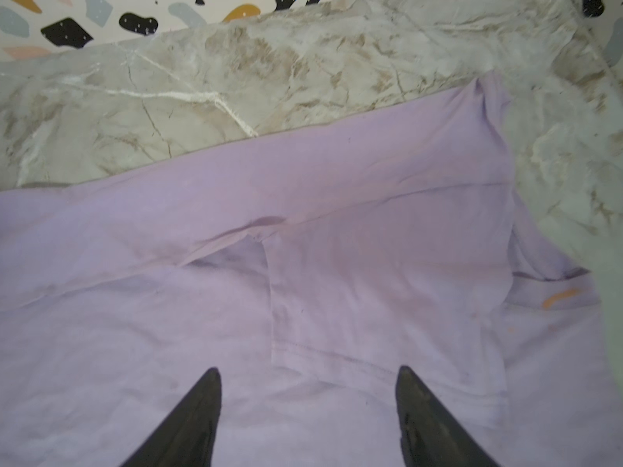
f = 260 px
Operator: depth of the spot at x=599, y=69
(in cm) Leave out the unit.
Robot: 26.8
Operator: Given the spot at x=449, y=220 and the spot at x=447, y=58, return the one farther from the camera.
Robot: spot at x=447, y=58
Operator: Please tell me the depth of the spot at x=25, y=156 as seen from the camera. (in cm) Leave out the unit.
Robot: 30.0
Operator: Find the distance between the spot at x=104, y=419 and the camera. (in cm) Leave out the unit.
Robot: 21.5
